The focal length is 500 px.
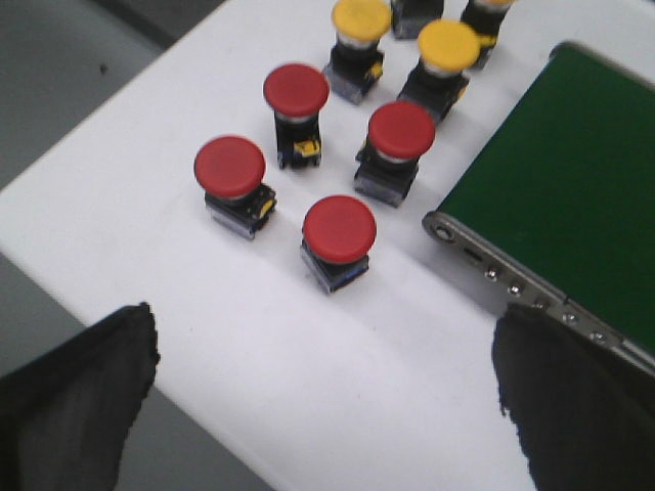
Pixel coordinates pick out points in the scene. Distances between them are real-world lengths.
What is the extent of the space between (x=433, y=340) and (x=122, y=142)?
9.86 inches

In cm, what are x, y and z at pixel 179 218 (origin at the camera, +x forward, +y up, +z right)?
(33.6, 0.3, -9.9)

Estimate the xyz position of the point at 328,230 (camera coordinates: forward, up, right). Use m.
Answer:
(0.259, -0.004, 0.000)

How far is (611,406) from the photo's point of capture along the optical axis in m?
0.071

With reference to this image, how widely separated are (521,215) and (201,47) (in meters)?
0.268

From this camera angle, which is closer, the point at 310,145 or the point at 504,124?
the point at 504,124

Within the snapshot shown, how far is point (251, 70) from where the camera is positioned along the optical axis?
1.256ft

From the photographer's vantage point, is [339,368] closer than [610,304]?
No

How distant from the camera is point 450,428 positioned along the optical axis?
29.6cm

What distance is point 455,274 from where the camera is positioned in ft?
1.084

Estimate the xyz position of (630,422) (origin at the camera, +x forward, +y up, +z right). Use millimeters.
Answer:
(66, -26, 40)

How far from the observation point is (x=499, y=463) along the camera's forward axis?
0.953ft

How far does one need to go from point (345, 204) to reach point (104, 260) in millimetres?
166

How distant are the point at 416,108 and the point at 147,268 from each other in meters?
0.194

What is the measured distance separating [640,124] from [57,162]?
37.2 cm

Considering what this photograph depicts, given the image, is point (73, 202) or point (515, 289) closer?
point (515, 289)

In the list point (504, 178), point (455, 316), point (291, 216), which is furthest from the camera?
point (291, 216)

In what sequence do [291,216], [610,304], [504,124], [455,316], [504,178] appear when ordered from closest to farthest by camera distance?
1. [610,304]
2. [504,178]
3. [504,124]
4. [455,316]
5. [291,216]

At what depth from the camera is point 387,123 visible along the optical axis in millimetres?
285

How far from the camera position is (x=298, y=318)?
1.034 ft

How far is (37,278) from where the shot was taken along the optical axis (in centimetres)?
31.9

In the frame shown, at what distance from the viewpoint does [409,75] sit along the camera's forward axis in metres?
0.345

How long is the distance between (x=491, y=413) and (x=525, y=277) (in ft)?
0.309
